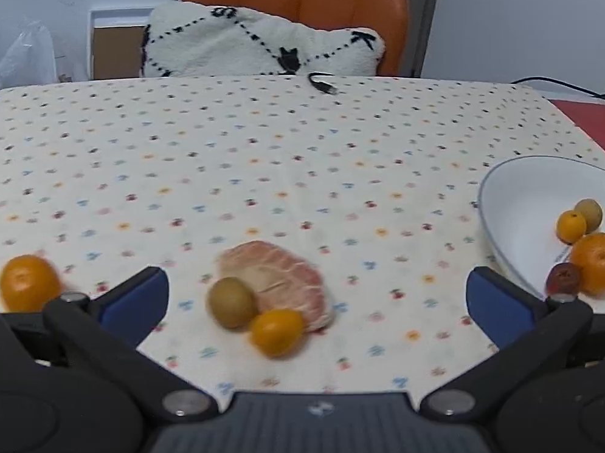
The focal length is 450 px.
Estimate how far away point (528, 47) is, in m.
1.236
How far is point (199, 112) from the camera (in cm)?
42.7
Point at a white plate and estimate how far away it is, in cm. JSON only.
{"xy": [525, 194], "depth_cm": 32.9}
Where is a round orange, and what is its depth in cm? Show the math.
Location: (275, 331)
Edge pixels: (250, 333), (303, 333)
Apparent size = 303 - 250 = 53 px
Real size ≈ 2.6 cm
Distance from the camera = focal length × real size / apparent size = 450 × 2.6 / 53 = 22.1 cm
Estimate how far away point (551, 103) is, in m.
0.555
